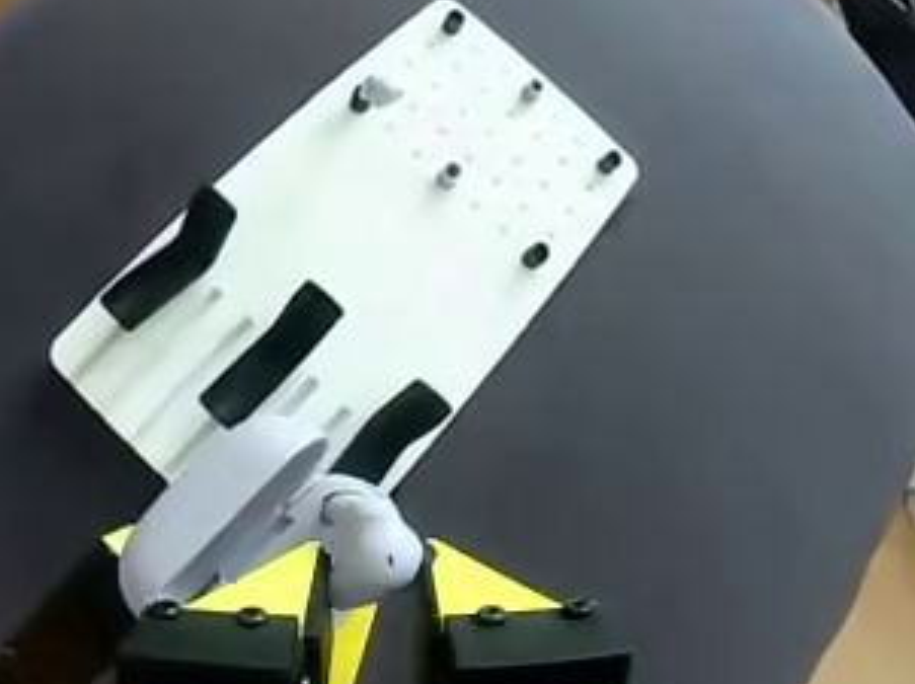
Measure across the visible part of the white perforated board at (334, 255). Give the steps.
Actual size: about 15.9 cm
Opposite edges: (243, 159), (470, 397)
Size in the image = sqrt((470 - 243)^2 + (397 - 159)^2) = 329 px
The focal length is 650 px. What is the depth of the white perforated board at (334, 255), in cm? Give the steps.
Depth = focal length * actual size / size in the image = 650 * 15.9 / 329 = 31.4 cm
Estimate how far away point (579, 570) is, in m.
0.30
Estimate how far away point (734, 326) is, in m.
0.36
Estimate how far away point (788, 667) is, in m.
0.32
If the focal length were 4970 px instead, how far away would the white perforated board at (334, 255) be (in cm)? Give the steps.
Depth = focal length * actual size / size in the image = 4970 * 15.9 / 329 = 240.2 cm
